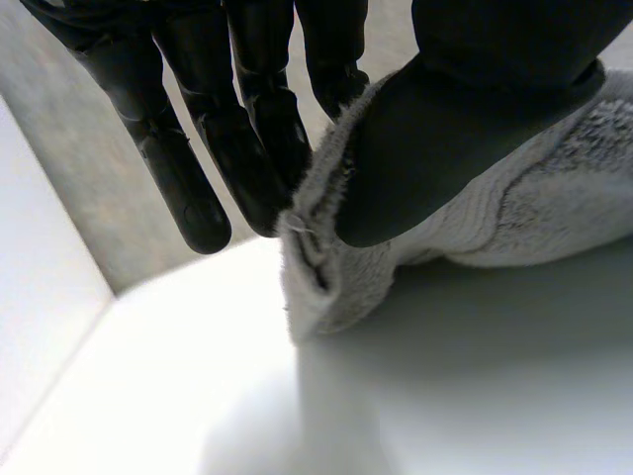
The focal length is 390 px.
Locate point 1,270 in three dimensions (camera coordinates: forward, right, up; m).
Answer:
(0.411, -0.338, -0.032)

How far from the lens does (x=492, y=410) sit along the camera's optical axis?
0.654 ft

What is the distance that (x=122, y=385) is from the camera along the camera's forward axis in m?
0.37

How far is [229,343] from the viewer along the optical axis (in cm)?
37.2

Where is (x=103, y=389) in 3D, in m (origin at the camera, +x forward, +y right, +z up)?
(0.373, -0.207, -0.144)

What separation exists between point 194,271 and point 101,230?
0.17m

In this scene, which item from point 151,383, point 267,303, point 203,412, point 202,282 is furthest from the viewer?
point 202,282

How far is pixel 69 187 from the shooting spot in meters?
0.61

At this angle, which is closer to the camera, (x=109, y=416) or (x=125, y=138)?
(x=109, y=416)

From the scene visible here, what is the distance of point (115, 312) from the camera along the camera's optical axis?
1.919 ft

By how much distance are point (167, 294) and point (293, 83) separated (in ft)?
1.30

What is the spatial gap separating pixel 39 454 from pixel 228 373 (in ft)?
0.54

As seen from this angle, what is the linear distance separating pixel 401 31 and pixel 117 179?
1.776 feet

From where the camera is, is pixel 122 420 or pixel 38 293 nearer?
pixel 122 420

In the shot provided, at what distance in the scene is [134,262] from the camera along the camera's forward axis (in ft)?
2.18

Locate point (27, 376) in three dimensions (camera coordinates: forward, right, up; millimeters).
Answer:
(384, -290, -136)

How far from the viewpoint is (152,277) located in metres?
0.68

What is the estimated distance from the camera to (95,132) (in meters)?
0.60

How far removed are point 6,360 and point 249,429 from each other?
0.911 ft

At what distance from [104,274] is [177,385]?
0.40 metres

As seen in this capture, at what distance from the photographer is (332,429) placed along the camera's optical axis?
228mm

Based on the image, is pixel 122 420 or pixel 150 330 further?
pixel 150 330

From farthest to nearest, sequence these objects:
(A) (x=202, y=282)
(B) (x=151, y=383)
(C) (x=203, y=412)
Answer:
(A) (x=202, y=282)
(B) (x=151, y=383)
(C) (x=203, y=412)
